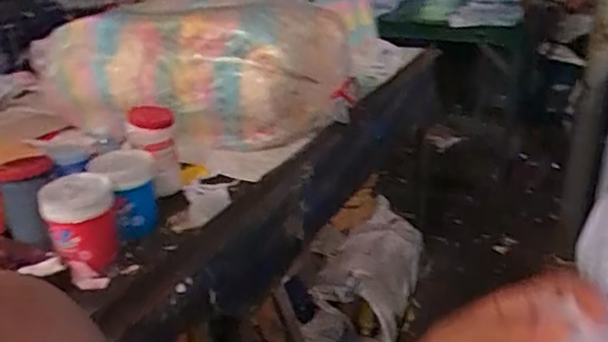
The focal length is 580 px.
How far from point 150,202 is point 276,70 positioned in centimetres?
39.3

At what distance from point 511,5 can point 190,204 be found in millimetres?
2078

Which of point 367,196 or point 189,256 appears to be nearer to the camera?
point 189,256

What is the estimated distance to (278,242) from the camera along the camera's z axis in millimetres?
1226

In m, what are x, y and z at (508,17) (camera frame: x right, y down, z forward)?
(0.938, -0.702, 2.679)

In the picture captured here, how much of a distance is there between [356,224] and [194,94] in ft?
3.762

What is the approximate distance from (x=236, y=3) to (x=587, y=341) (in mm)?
1225

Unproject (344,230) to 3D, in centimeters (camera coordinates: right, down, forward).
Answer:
(16.0, 23.4, 229.3)

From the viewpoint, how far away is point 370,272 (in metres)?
2.169

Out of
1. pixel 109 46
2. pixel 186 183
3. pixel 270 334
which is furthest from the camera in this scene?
pixel 270 334

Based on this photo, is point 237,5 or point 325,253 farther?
point 325,253

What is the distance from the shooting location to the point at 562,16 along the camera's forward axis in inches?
95.46

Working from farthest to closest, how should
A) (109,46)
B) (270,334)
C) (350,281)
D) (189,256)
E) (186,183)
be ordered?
1. (350,281)
2. (270,334)
3. (109,46)
4. (186,183)
5. (189,256)

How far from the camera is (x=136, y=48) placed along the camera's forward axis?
130.1 centimetres

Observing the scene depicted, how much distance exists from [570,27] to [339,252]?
4.584 ft

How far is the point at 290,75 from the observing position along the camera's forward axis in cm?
124.9

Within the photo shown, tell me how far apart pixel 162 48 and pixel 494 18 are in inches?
76.62

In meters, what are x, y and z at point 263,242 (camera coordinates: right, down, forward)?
(-0.085, 0.150, 1.223)

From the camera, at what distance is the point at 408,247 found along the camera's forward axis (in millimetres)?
2210

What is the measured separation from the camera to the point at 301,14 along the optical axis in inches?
52.64

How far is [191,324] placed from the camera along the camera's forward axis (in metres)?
1.064

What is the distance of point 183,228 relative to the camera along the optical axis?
3.492 feet

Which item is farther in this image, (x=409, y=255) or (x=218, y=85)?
(x=409, y=255)
